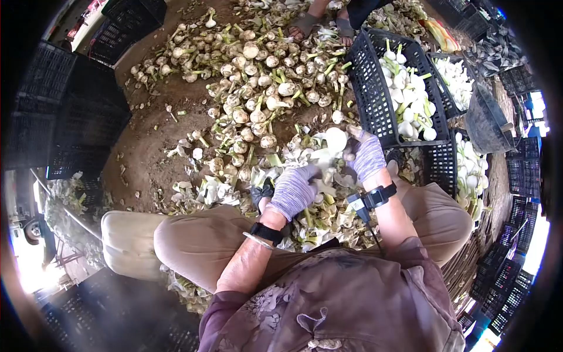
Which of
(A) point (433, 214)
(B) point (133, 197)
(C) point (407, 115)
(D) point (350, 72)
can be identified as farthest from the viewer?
(B) point (133, 197)

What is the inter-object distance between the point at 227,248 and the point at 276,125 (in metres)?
0.491

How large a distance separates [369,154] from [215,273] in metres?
0.374

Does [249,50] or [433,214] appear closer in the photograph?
[433,214]

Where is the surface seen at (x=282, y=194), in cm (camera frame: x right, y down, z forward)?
(0.6, 3.1, 31.5)

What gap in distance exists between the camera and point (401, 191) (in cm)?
48.5

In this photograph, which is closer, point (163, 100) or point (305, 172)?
point (305, 172)

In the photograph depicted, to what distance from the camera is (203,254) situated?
0.281 meters

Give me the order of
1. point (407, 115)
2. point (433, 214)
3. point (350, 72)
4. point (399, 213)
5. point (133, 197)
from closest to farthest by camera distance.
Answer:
1. point (399, 213)
2. point (433, 214)
3. point (407, 115)
4. point (350, 72)
5. point (133, 197)

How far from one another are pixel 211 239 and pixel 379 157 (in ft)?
1.156

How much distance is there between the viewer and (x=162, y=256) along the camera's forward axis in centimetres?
27.0

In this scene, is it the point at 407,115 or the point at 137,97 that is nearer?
the point at 407,115

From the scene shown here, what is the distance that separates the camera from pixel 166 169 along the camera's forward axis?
66.6cm

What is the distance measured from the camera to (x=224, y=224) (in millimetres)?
361

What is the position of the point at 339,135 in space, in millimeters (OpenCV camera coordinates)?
(119, -82, 337)

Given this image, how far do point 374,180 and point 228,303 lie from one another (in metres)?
0.346

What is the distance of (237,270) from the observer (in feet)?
0.926

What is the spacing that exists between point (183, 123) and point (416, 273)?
0.857 meters

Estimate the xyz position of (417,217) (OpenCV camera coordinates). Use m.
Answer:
(0.388, 0.114, 0.386)

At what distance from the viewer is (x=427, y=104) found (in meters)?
0.447

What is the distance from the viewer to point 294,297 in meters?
0.188

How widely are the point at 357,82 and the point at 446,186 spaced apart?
0.581m

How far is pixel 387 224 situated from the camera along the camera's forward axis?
0.961 ft
